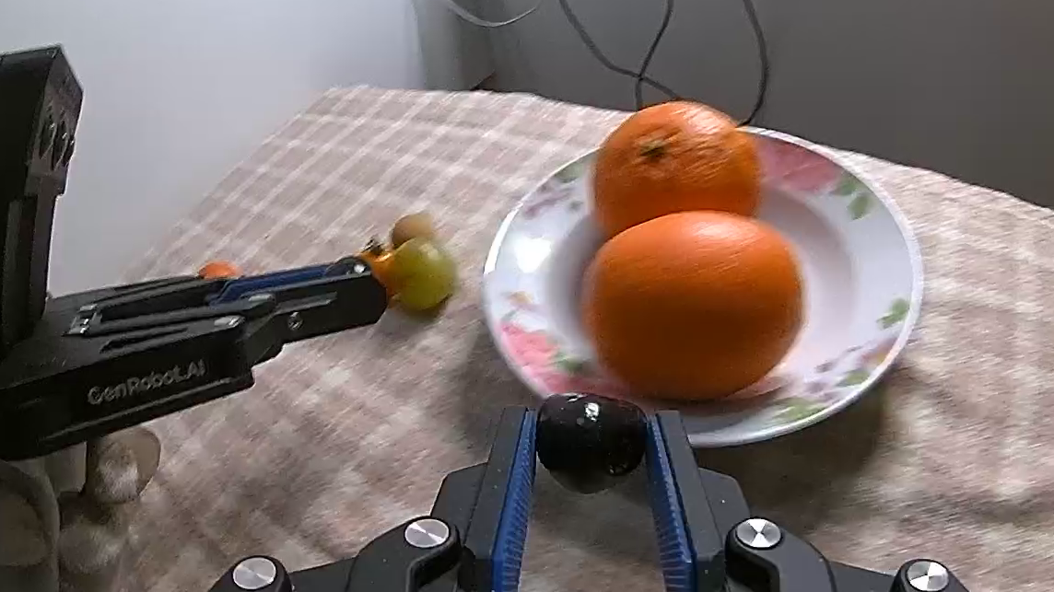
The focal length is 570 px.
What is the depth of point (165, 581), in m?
0.178
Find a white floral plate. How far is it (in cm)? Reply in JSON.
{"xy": [854, 243], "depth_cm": 22.9}
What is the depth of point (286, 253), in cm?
33.4
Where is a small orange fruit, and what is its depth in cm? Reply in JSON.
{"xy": [690, 301], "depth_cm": 17.0}
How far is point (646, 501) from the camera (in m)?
0.190
